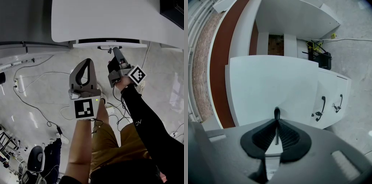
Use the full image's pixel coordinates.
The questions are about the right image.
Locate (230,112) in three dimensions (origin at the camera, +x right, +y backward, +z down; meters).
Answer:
(-0.184, -0.162, 0.077)

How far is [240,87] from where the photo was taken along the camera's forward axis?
3.98 inches

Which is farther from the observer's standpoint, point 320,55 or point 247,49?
point 320,55

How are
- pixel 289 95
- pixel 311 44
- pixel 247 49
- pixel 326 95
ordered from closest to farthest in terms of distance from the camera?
pixel 289 95
pixel 247 49
pixel 326 95
pixel 311 44

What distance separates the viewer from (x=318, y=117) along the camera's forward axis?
0.214m

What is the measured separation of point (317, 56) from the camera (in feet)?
1.796

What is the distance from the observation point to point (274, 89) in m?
0.096

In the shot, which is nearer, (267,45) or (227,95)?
(227,95)

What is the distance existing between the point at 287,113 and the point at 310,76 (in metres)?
0.088

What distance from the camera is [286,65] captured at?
0.091m

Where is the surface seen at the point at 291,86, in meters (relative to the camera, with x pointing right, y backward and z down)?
(0.021, -0.100, -0.010)

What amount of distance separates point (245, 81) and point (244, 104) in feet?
0.164

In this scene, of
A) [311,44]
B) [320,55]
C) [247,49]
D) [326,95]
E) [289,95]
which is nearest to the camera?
[289,95]

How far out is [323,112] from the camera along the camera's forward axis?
0.191 m

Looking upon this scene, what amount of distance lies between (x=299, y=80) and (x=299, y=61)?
0.034 m

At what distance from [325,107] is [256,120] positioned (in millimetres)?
281

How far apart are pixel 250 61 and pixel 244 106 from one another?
94 millimetres

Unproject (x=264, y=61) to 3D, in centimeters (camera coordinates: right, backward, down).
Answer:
(-2.4, -8.4, -5.1)

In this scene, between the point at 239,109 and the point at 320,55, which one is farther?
the point at 320,55

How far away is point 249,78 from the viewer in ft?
0.331

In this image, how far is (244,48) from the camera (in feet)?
0.459

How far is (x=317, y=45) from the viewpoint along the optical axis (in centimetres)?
52.8

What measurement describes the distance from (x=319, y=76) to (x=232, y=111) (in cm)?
34.4
